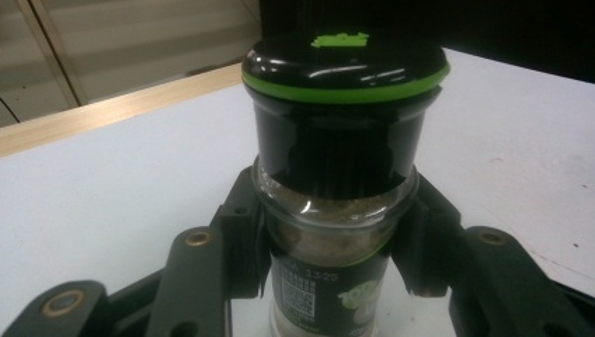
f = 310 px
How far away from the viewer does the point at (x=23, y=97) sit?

105.8 cm

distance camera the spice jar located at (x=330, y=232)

6.0 cm

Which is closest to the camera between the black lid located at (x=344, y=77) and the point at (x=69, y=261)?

The black lid located at (x=344, y=77)

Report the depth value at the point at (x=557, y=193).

19.7 cm

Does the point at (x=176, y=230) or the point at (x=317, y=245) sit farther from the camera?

The point at (x=176, y=230)

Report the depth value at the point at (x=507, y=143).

24.2 cm

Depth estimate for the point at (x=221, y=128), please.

25.3 cm

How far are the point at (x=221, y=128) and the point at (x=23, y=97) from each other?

122.5 cm

